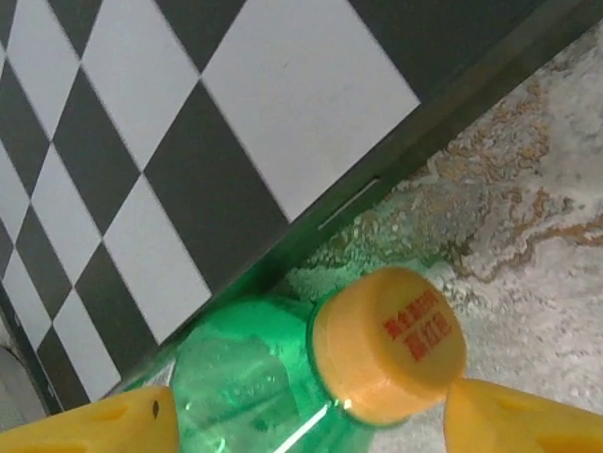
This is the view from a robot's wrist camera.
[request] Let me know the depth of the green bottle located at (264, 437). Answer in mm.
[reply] 119
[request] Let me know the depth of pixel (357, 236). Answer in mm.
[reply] 153
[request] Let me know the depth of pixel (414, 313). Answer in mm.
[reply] 106
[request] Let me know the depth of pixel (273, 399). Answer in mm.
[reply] 119
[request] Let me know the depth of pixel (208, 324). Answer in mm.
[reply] 142
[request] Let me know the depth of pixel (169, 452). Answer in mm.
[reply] 91
